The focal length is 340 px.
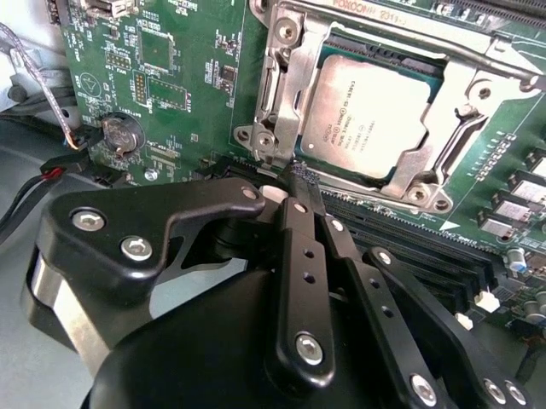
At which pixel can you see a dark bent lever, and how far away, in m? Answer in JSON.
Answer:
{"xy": [456, 136], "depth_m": 0.123}

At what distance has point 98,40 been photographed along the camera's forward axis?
15.3 centimetres

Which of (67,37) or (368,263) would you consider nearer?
(368,263)

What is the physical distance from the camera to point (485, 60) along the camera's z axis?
10.7 cm

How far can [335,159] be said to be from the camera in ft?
0.462

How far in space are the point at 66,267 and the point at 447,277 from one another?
164mm

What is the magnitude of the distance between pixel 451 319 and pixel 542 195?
2.61 inches

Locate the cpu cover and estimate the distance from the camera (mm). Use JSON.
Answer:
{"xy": [288, 93], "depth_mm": 132}

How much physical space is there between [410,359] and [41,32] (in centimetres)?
22.3

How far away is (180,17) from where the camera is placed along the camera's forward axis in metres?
0.134

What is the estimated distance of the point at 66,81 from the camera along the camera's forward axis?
0.638 feet

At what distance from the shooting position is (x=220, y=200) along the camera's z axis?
0.102 meters

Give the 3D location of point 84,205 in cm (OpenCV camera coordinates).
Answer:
(-4.3, 0.1, 7.6)

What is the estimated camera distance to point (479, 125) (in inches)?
4.65

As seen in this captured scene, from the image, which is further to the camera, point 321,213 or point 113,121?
point 113,121

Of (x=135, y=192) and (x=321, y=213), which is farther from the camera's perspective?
(x=321, y=213)

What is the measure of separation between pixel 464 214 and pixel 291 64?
0.098m

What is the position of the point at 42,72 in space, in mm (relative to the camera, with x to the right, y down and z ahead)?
(-134, -76, 194)

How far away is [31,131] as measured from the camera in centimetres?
22.7
